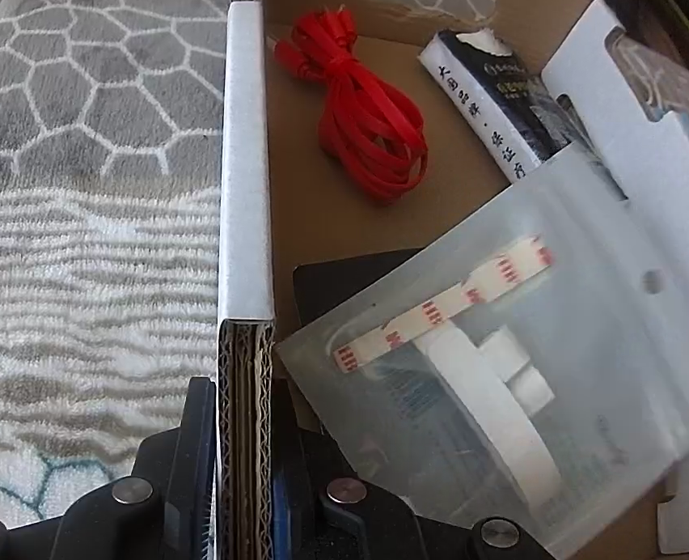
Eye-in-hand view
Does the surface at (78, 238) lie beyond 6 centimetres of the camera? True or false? True.
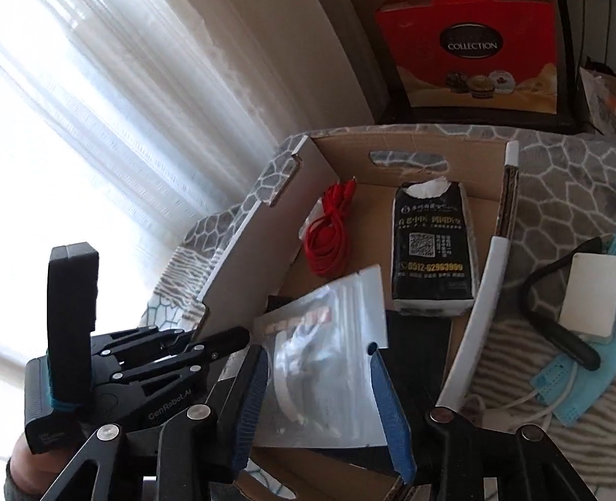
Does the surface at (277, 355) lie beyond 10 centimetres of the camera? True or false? True.
